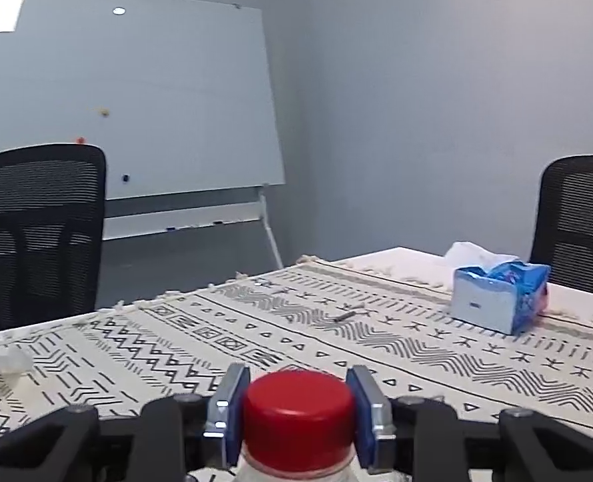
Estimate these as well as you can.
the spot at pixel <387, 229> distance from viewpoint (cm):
209
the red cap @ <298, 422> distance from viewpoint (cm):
10
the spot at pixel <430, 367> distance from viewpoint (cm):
53
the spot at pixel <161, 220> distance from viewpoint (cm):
197
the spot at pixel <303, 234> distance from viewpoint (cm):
245
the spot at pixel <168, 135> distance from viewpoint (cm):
198
